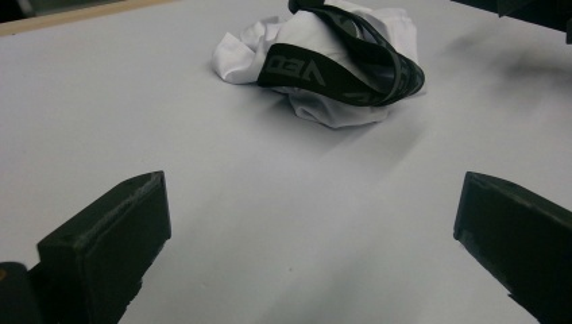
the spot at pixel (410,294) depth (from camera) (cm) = 15.6
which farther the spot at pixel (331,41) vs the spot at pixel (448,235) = spot at pixel (331,41)
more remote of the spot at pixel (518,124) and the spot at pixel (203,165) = spot at pixel (518,124)
